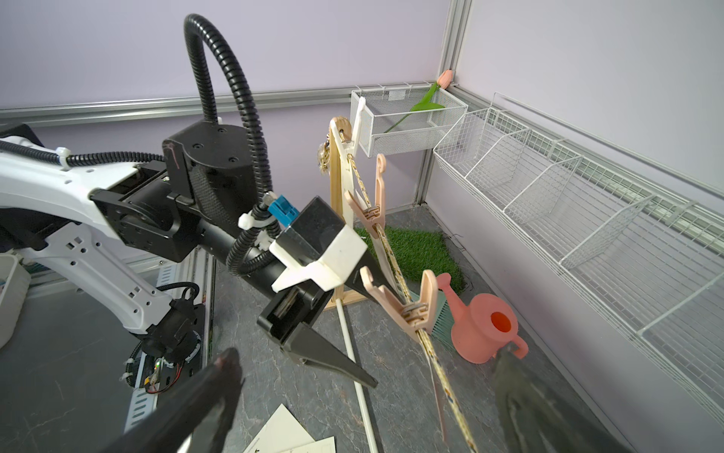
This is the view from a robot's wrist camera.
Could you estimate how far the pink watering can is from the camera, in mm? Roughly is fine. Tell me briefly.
The pink watering can sits about 490 mm away.
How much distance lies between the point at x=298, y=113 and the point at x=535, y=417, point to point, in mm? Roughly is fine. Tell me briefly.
They're about 695 mm apart.
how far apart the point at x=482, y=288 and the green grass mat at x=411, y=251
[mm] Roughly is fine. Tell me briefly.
Estimated: 215 mm.
